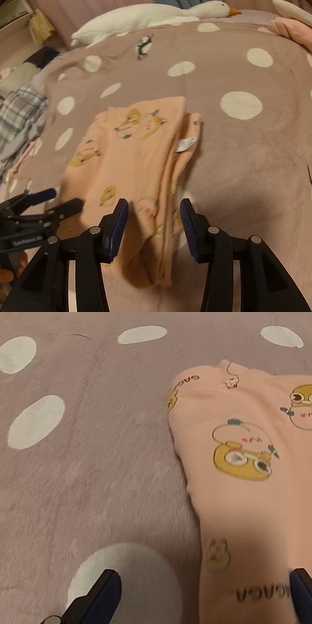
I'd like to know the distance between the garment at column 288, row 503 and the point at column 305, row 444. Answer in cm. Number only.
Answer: 5.3
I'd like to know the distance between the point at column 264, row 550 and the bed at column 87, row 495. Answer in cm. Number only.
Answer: 11.6
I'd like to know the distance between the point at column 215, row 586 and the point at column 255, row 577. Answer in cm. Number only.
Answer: 1.8
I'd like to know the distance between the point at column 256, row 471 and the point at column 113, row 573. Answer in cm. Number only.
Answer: 8.7
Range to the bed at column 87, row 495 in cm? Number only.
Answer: 15.9
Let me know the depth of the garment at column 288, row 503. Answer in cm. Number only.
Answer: 11.1
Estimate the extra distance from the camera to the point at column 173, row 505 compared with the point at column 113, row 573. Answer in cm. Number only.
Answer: 4.1
